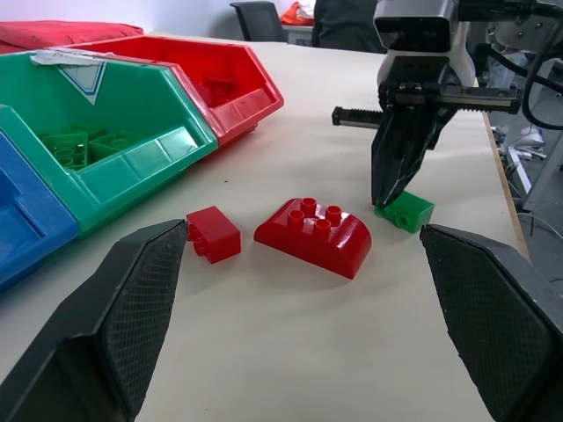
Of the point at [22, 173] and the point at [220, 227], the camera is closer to the point at [22, 173].
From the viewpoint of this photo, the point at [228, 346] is 15 cm away.
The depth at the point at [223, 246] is 19 cm.
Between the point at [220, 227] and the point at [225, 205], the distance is 5 cm.
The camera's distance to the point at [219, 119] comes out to 28 cm.
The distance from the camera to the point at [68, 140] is 27 cm.
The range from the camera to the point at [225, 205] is 24 cm.
